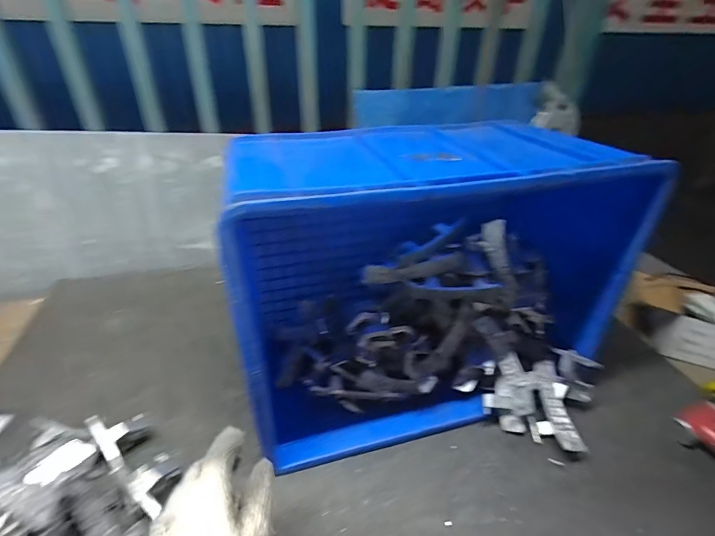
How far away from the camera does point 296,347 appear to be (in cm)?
64.6

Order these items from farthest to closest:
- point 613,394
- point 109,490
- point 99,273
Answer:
point 99,273 → point 613,394 → point 109,490

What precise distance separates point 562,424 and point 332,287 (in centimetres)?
43.9

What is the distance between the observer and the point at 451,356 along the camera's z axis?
66.9 cm

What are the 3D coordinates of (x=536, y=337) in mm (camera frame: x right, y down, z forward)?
(308, 120, 659)

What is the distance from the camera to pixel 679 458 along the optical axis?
0.548 metres

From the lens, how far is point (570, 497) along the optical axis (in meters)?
0.526

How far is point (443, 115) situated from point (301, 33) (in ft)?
1.240

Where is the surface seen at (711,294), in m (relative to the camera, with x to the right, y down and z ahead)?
(0.634, 0.048, 0.687)

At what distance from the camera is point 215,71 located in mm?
846

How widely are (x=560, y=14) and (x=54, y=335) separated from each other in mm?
1424

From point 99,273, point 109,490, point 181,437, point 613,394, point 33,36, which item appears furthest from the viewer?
point 99,273

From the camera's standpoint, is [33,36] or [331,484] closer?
[331,484]

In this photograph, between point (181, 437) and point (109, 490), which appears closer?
point (109, 490)

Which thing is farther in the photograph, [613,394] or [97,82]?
[97,82]

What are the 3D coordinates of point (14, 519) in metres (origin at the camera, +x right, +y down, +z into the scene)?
(-0.323, 0.237, 0.361)

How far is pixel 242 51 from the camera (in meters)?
0.844

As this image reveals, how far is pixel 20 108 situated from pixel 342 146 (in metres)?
0.711

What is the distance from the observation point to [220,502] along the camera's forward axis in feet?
1.036

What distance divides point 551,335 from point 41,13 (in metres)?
1.088

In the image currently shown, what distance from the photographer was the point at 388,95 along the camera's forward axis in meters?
0.928

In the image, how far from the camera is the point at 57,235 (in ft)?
2.841

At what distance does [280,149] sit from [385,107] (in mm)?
509
